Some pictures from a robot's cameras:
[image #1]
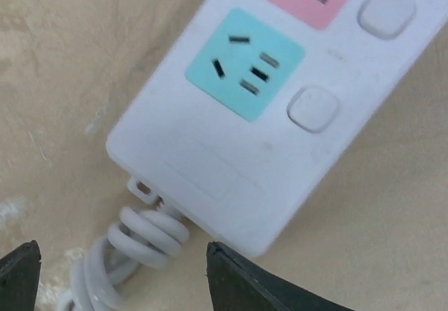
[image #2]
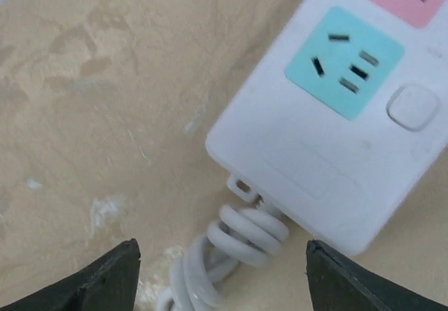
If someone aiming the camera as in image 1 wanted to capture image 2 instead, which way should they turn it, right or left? left
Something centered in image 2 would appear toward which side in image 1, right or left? left
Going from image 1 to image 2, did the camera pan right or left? left
